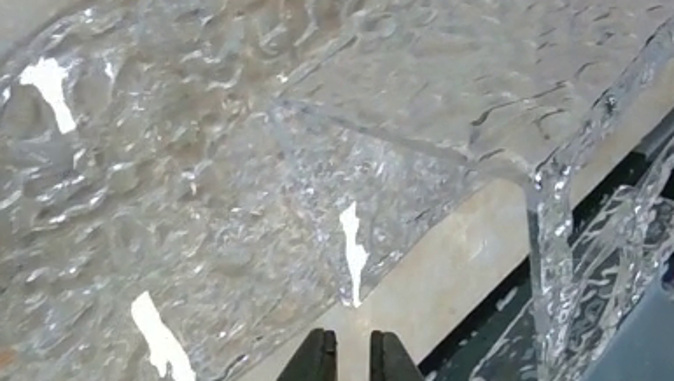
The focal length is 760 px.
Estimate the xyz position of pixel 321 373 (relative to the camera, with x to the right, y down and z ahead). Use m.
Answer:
(-0.003, 0.029, 0.117)

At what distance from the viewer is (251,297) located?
22.6cm

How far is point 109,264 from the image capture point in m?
0.185

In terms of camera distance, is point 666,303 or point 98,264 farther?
point 666,303

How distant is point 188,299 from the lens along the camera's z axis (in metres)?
0.207

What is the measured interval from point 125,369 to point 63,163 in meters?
0.061

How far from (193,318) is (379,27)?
9.8cm

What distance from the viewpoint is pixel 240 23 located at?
19.4 cm

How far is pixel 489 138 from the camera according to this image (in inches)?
6.42

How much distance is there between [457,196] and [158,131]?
144 millimetres

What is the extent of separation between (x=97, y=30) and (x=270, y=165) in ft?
0.214

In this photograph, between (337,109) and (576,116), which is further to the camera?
(337,109)

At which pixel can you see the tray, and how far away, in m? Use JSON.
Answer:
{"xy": [209, 168], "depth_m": 0.199}

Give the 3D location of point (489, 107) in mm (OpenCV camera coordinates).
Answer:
(34, -18, 172)

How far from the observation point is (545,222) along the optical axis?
0.530 ft

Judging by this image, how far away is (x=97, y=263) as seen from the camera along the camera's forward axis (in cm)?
18.2

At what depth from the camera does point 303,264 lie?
23.9 cm

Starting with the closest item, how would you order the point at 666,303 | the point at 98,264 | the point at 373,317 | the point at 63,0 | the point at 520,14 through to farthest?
the point at 63,0
the point at 98,264
the point at 520,14
the point at 373,317
the point at 666,303
